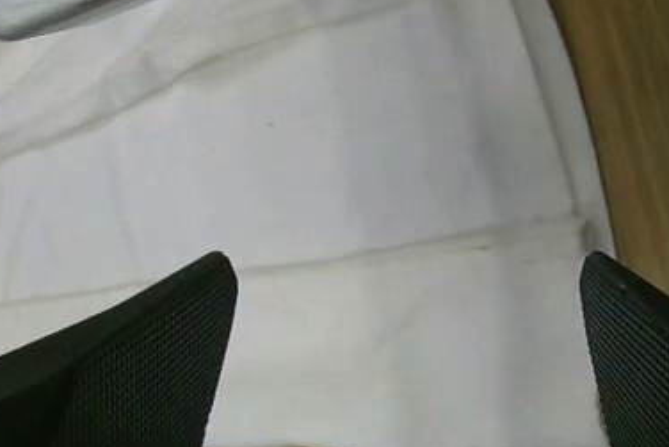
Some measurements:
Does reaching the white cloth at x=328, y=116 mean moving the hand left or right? My answer: left.
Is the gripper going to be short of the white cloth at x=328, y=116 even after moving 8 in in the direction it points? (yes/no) No
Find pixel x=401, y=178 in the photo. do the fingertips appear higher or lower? In the photo, the fingertips appear lower than pixel x=401, y=178.
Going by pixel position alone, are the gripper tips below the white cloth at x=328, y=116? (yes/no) Yes.
